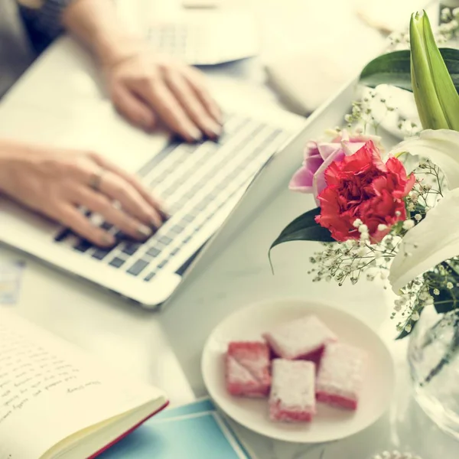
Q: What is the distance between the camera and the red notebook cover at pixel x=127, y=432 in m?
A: 0.84 m.
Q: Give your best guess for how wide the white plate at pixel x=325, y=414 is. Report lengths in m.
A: 0.17 m.
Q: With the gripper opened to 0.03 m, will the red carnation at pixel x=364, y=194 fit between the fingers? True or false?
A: False.
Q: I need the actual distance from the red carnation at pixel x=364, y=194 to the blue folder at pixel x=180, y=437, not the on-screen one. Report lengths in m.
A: 0.30 m.
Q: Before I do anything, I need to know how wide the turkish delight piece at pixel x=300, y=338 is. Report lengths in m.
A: 0.04 m.
